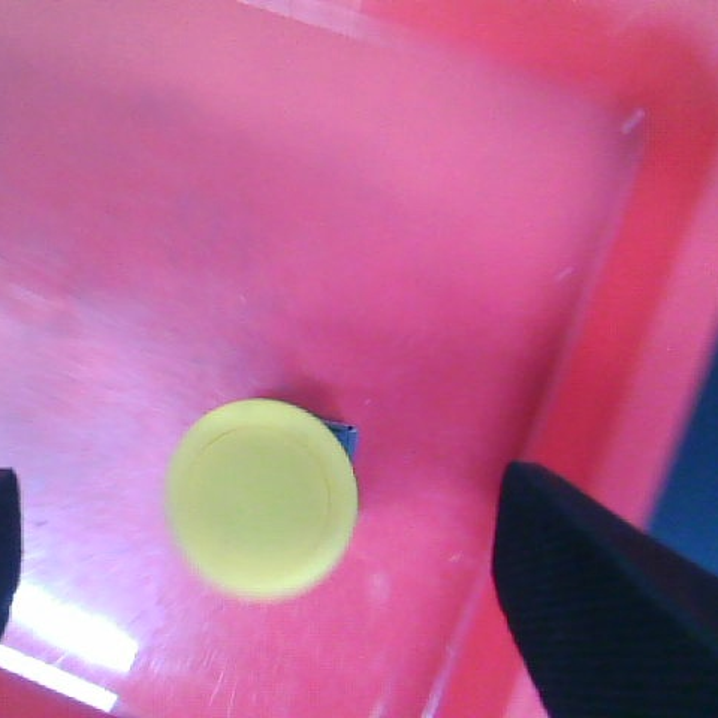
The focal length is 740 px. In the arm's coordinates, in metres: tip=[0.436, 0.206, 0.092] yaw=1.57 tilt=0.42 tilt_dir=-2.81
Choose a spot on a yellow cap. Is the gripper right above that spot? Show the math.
Yellow cap: pixel (264, 497)
Where the gripper would land: (276, 488)
Gap right in the picture ≈ -0.003 m
Gap up in the picture ≈ -0.002 m
Picture right, in the arm's axes = (cos(yaw), sin(yaw)) = (cos(1.57), sin(1.57)) = (0.001, 1.000)
Picture up, in the arm's axes = (-sin(yaw), cos(yaw)) = (-1.000, 0.001)
Move = gap right × picture right + gap up × picture up = -0.003 × (0.001, 1.000) + (-0.002) × (-1.000, 0.001) = (0.002, -0.003) m
New position = tip + move = (0.436, 0.206) + (0.002, -0.003) = (0.438, 0.203) m
Distance to move = √(0.002² + (-0.003)²) = 0.004 m
Lined up (within 0.02 m)? 0.004 < 0.02, so yes
